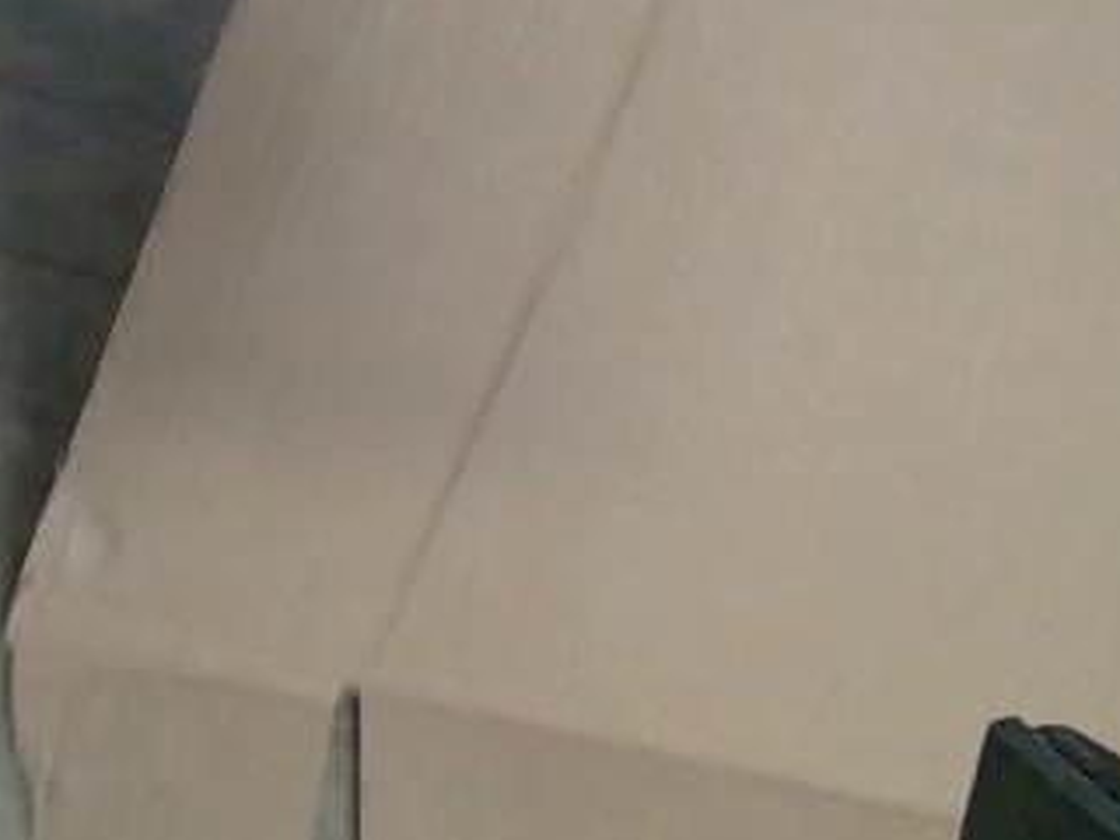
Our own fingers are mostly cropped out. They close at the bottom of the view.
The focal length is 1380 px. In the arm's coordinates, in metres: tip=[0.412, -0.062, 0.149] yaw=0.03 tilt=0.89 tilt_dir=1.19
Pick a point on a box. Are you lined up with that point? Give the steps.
Box: pixel (827, 260)
Spot straight below the gripper: (22, 821)
Gap right in the image ≈ 0.115 m
Gap up in the image ≈ 0.089 m
Image right, in the arm's axes = (cos(yaw), sin(yaw)) = (cos(0.03), sin(0.03)) = (1.000, 0.030)
Image up, in the arm's axes = (-sin(yaw), cos(yaw)) = (-0.030, 1.000)
Move = gap right · image right + gap up · image up = 0.115 · (1.000, 0.030) + 0.089 · (-0.030, 1.000) = (0.112, 0.092) m
Target = tip + move = (0.412, -0.062) + (0.112, 0.092) = (0.524, 0.030) m
Length of the move = √(0.112² + 0.092²) = 0.145 m
Lined up (within 0.02 m)? 0.145 ≥ 0.02, so no
